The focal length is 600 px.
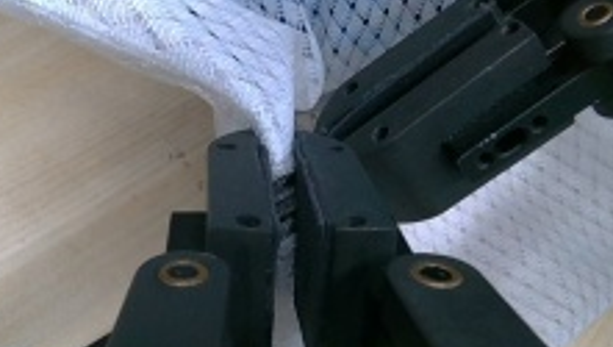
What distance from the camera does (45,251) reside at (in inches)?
6.28

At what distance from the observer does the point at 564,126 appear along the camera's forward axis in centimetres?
10.5

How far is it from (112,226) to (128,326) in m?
0.111

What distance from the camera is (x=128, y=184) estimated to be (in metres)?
0.175

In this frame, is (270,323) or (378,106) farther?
(378,106)

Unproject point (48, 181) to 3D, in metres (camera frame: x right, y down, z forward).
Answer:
(-0.075, 0.002, 0.168)

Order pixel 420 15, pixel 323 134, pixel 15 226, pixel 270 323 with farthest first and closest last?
pixel 420 15
pixel 15 226
pixel 323 134
pixel 270 323

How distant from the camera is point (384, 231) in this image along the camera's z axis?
8.1 cm

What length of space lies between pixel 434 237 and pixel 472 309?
0.130 meters

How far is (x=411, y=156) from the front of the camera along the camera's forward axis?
0.111m

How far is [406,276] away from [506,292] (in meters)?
0.136

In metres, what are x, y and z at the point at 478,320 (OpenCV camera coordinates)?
(0.019, 0.016, 0.069)

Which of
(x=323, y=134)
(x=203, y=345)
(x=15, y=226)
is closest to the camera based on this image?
(x=203, y=345)

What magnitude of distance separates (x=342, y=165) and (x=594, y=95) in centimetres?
4.1

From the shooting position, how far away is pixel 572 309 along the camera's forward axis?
0.681 ft

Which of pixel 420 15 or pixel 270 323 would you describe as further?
pixel 420 15

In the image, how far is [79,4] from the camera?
109 millimetres

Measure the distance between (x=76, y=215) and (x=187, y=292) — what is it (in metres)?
0.109

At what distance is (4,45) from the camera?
0.181 metres

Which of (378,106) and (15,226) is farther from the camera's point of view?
(15,226)

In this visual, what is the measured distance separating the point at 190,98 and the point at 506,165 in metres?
0.114

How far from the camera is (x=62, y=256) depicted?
16.0 cm

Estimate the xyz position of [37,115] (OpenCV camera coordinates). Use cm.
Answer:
(-8.2, -1.8, 17.5)
